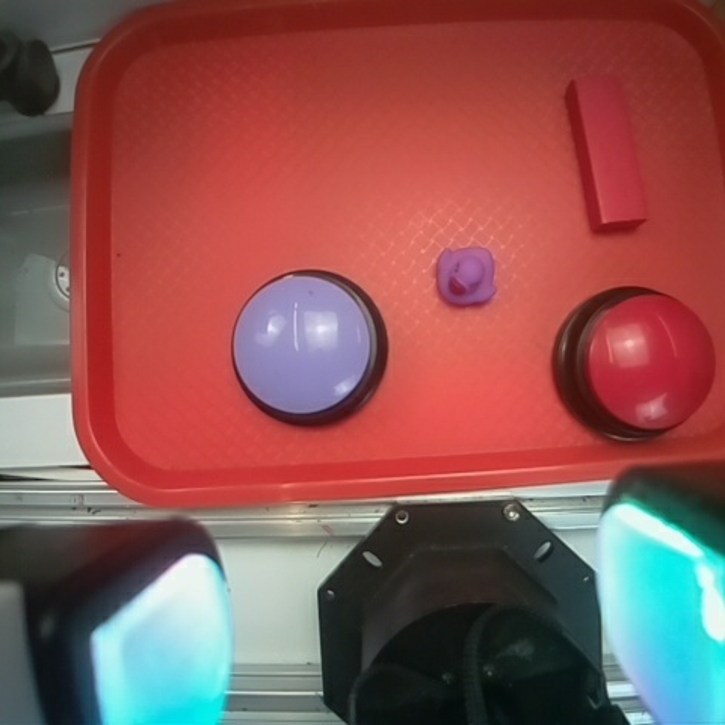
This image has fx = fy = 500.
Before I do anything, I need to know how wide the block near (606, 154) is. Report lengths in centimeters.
3.3
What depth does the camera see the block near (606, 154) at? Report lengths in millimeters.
285
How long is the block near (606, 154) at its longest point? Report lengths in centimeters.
9.4
